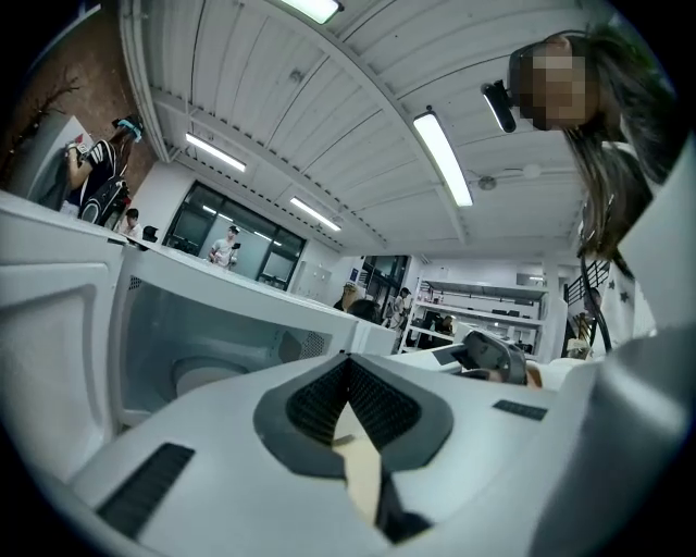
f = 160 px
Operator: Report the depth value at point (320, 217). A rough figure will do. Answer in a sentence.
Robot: The depth is 326 cm.
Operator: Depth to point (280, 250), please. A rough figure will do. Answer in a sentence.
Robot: I'd say 424 cm.
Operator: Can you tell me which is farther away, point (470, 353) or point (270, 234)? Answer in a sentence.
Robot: Point (270, 234) is the farther one.
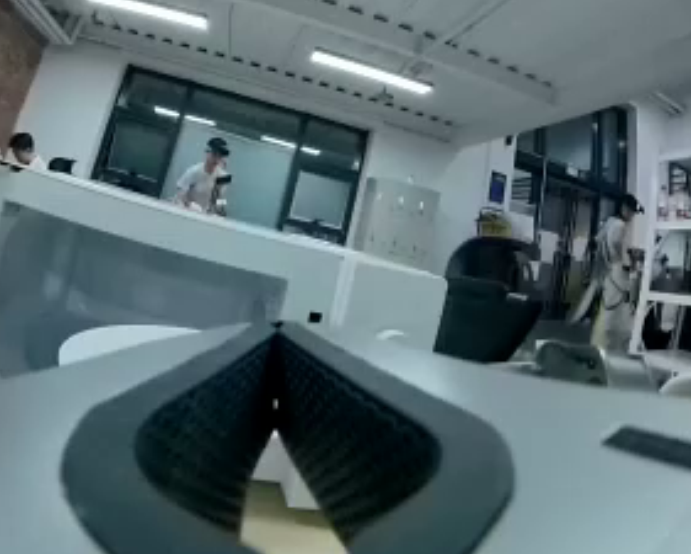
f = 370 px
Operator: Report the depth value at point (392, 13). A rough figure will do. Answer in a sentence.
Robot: The depth is 260 cm.
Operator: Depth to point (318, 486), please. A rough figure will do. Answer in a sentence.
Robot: I'd say 10 cm.
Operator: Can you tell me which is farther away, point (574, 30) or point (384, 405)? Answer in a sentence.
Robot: Point (574, 30) is the farther one.
